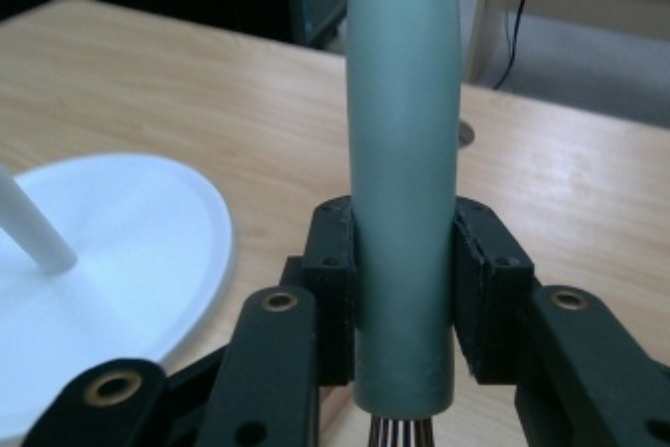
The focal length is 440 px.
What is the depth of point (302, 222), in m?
0.31
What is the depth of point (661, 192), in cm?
33.2
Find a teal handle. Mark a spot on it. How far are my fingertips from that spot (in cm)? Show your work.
Where the fingertips would meet: pixel (408, 246), depth ≈ 11.2 cm
Teal handle: pixel (401, 62), depth ≈ 8.2 cm
Ahead = object depth - fingertip depth = 8.2 - 11.2 = -3.0 cm
Right of the fingertips ≈ -0.4 cm
Down from the fingertips ≈ -3.7 cm
Distance = √(ahead² + right² + down²) = √((-3.0)² + (-0.4)² + (-3.7)²) = 4.8 cm
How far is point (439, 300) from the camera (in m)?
0.09
